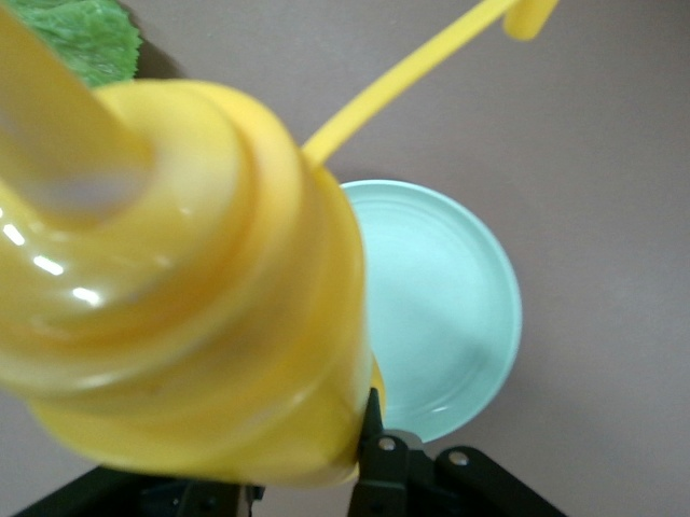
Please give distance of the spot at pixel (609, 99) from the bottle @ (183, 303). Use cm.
32.5
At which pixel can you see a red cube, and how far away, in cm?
not in view
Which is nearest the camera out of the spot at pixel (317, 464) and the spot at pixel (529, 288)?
spot at pixel (317, 464)
